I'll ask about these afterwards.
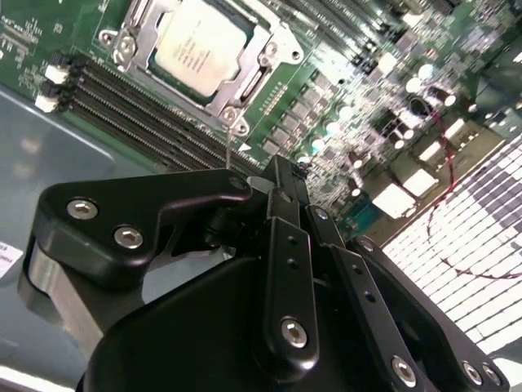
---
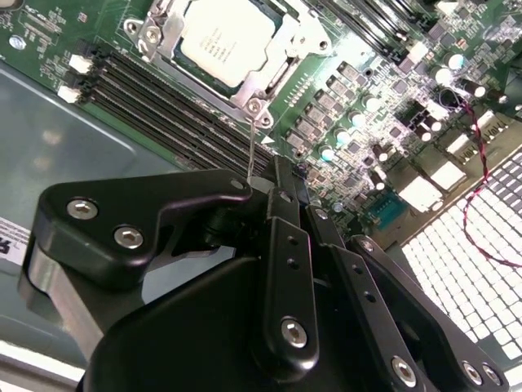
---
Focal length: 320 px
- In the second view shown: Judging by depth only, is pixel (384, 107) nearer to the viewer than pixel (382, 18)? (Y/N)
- N
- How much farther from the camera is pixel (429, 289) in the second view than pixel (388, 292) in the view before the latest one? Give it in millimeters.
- 77 mm
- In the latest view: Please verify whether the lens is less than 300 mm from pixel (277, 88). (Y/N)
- Y
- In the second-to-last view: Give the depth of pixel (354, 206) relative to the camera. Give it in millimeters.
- 240 mm
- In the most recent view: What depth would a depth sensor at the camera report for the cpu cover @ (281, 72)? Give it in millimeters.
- 188 mm
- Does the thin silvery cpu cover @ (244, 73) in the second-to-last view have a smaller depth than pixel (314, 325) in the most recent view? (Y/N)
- N
